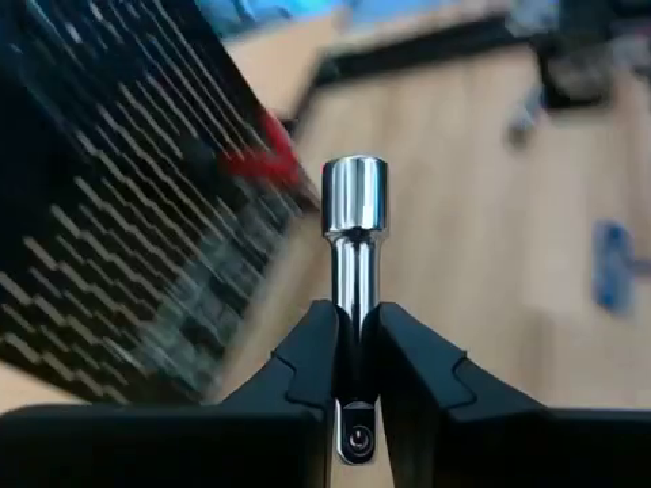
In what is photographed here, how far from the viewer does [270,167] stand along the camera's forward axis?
1.179ft

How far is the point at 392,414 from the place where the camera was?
0.260 feet

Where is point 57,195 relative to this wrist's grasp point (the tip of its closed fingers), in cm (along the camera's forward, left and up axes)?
(15.7, 17.4, 5.0)

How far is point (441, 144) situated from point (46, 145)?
0.393 m

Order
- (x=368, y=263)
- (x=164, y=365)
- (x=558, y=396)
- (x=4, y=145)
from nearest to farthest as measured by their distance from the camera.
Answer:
(x=368, y=263) → (x=4, y=145) → (x=558, y=396) → (x=164, y=365)

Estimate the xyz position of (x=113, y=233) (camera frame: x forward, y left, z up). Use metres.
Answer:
(0.295, 0.145, 0.007)

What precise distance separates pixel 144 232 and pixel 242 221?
0.093 metres

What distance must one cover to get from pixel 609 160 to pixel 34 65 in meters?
0.450

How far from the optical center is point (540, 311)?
335 millimetres

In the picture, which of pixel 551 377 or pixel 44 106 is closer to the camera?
pixel 44 106

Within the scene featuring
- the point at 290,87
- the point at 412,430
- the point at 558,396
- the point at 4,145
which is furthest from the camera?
the point at 290,87

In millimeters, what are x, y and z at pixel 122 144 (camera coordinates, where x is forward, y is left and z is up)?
(300, 141, 69)

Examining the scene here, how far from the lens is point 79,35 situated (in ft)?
0.911

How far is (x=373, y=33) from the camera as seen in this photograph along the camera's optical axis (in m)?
0.758

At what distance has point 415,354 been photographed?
0.075 metres

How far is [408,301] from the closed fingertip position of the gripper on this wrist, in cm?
29.2

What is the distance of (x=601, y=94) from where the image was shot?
0.237 m

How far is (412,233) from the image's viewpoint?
1.442ft

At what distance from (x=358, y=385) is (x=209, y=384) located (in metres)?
0.311

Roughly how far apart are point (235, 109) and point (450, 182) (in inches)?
9.09

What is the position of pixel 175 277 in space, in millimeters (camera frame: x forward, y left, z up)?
(335, 116, -26)

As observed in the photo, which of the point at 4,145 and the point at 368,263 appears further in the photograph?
the point at 4,145

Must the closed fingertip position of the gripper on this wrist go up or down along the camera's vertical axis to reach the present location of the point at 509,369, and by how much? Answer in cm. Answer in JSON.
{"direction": "down", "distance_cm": 7.1}

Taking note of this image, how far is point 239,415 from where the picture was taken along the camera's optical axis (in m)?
0.035

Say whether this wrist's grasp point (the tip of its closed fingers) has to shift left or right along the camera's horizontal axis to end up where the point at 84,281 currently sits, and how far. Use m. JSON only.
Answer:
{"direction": "left", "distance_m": 0.165}

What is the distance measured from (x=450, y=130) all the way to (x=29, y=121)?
416mm
